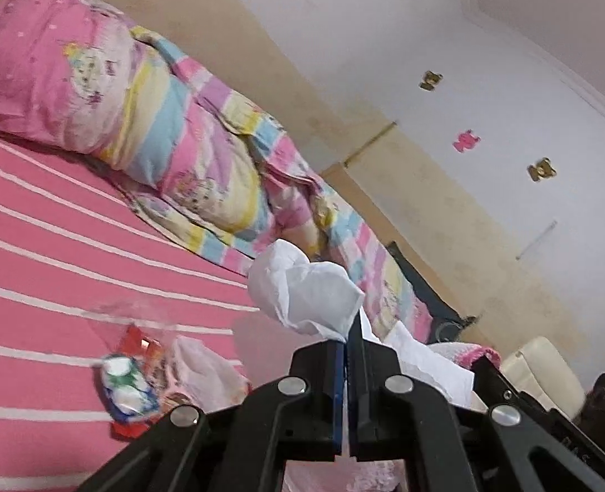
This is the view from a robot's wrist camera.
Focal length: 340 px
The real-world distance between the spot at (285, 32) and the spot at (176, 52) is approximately 1.22 m.
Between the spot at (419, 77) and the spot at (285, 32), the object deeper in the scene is the spot at (419, 77).
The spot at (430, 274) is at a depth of 1.86 m.
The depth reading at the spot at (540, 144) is 1.68 m.
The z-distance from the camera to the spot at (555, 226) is 1.55 m.
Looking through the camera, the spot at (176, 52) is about 0.68 m away.
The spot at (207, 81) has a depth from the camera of 0.78 m.
